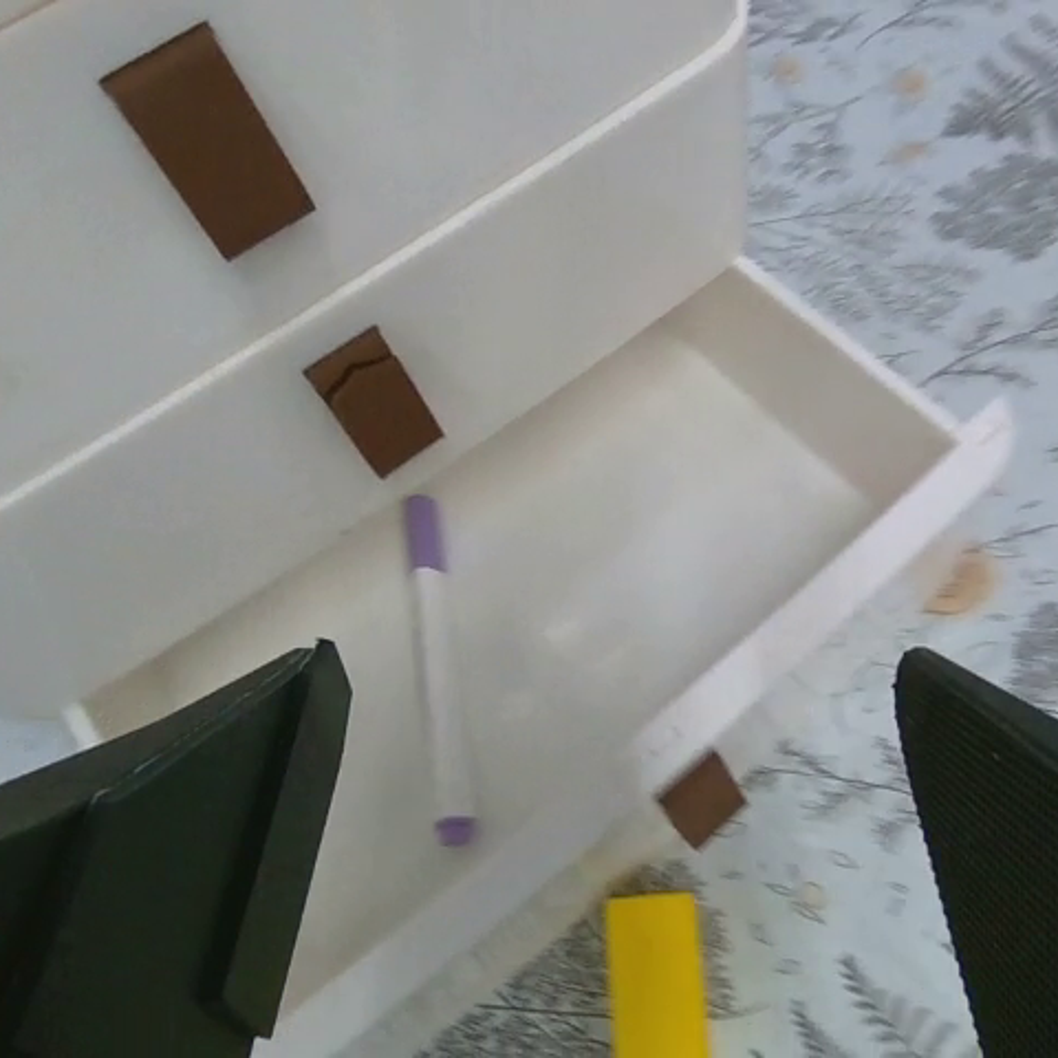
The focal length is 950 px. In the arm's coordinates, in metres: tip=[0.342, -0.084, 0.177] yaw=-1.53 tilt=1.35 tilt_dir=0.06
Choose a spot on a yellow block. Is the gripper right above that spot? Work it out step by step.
Yellow block: at (653, 924)
Spot straight below the gripper: (653, 790)
Offset right in the image ~ -0.004 m
Offset up in the image ~ -0.026 m
Image right, in the arm's axes = (cos(yaw), sin(yaw)) = (cos(-1.53), sin(-1.53)) = (0.041, -0.999)
Image up, in the arm's axes = (-sin(yaw), cos(yaw)) = (0.999, 0.041)
Move = offset right * image right + offset up * image up = -0.004 * (0.041, -0.999) + (-0.026) * (0.999, 0.041) = (-0.026, 0.003) m
Goal = tip + move = (0.342, -0.084) + (-0.026, 0.003) = (0.316, -0.081) m
Length of the move = sqrt((-0.026)**2 + 0.003**2) = 0.026 m
Lined up (within 0.02 m)? 0.026 >= 0.02, so no
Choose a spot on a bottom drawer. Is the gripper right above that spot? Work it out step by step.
Bottom drawer: at (704, 501)
Spot straight below the gripper: (653, 790)
Offset right in the image ~ 0.015 m
Offset up in the image ~ 0.120 m
Image right, in the arm's axes = (cos(yaw), sin(yaw)) = (cos(-1.53), sin(-1.53)) = (0.041, -0.999)
Image up, in the arm's axes = (-sin(yaw), cos(yaw)) = (0.999, 0.041)
Move = offset right * image right + offset up * image up = 0.015 * (0.041, -0.999) + 0.120 * (0.999, 0.041) = (0.120, -0.010) m
Goal = tip + move = (0.342, -0.084) + (0.120, -0.010) = (0.462, -0.094) m
Length of the move = sqrt(0.120**2 + (-0.010)**2) = 0.120 m
Lined up (within 0.02 m)? 0.120 >= 0.02, so no
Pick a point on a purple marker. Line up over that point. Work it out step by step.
Purple marker: at (463, 825)
Spot straight below the gripper: (653, 790)
Offset right in the image ~ -0.065 m
Offset up in the image ~ 0.006 m, ignoring height (the point only appears below the landing spot because of the viewpoint)
Image right, in the arm's axes = (cos(yaw), sin(yaw)) = (cos(-1.53), sin(-1.53)) = (0.041, -0.999)
Image up, in the arm's axes = (-sin(yaw), cos(yaw)) = (0.999, 0.041)
Move = offset right * image right + offset up * image up = -0.065 * (0.041, -0.999) + 0.006 * (0.999, 0.041) = (0.003, 0.065) m
Goal = tip + move = (0.342, -0.084) + (0.003, 0.065) = (0.345, -0.019) m
Length of the move = sqrt(0.003**2 + 0.065**2) = 0.065 m
Lined up before the move (within 0.02 m)? 0.065 >= 0.02, so no
